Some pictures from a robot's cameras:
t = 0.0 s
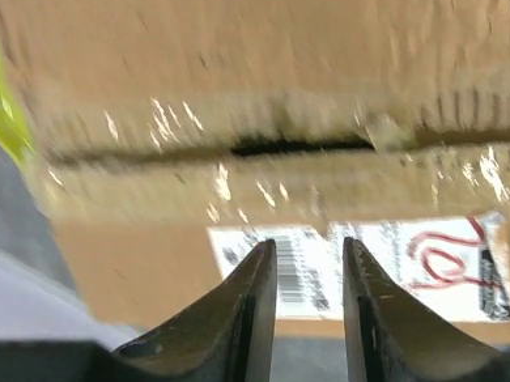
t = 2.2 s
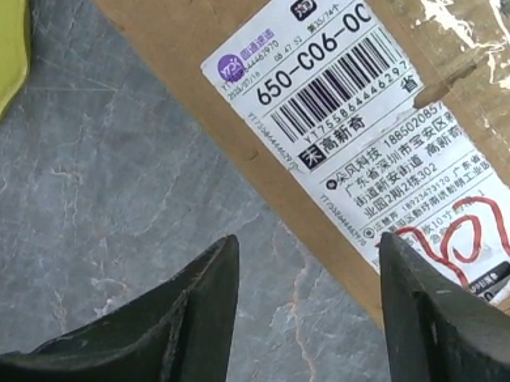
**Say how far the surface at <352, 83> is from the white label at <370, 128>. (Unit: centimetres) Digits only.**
1.5

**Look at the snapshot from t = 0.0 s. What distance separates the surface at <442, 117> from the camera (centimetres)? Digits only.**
17.7

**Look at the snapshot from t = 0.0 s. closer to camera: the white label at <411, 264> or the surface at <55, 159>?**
white label at <411, 264>

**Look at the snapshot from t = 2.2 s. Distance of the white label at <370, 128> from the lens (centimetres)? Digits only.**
15.3

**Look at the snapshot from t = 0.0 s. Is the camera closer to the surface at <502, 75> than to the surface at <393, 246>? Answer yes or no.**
yes

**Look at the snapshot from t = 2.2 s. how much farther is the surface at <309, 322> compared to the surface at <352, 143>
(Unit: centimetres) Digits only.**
23.7

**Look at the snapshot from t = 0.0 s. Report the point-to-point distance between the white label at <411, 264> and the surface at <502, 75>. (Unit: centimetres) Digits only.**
8.3

